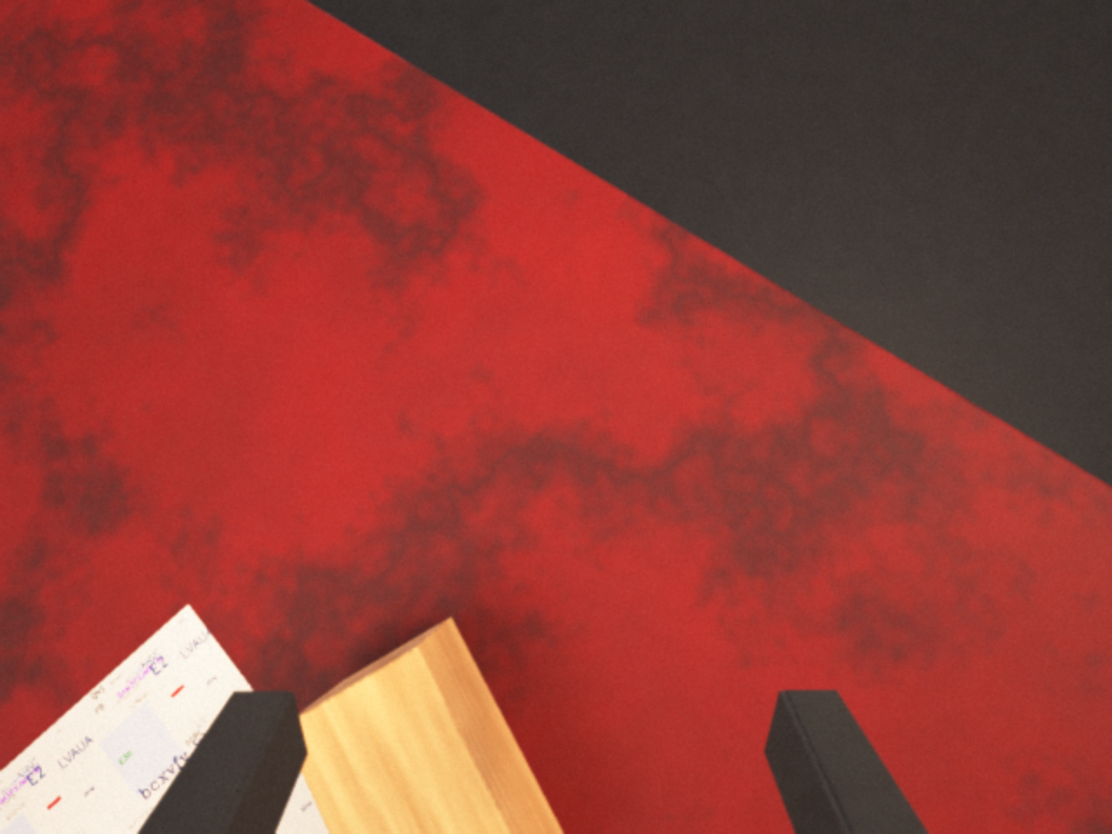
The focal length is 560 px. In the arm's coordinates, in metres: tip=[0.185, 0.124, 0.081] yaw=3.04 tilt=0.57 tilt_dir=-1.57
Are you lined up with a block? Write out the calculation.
Block: at (419, 749)
Where the gripper would land: (558, 620)
Offset right in the picture ≈ -0.035 m
Offset up in the picture ≈ -0.025 m
Picture right, in the arm's axes = (cos(yaw), sin(yaw)) = (cos(3.04), sin(3.04)) = (-0.995, 0.101)
Picture up, in the arm's axes = (-sin(yaw), cos(yaw)) = (-0.101, -0.995)
Move = offset right * picture right + offset up * picture up = -0.035 * (-0.995, 0.101) + (-0.025) * (-0.101, -0.995) = (0.037, 0.021) m
Target = tip + move = (0.185, 0.124) + (0.037, 0.021) = (0.222, 0.145) m
Distance to move = sqrt(0.037^2 + 0.021^2) = 0.043 m
Lined up (within 0.02 m)? 0.043 >= 0.02, so no
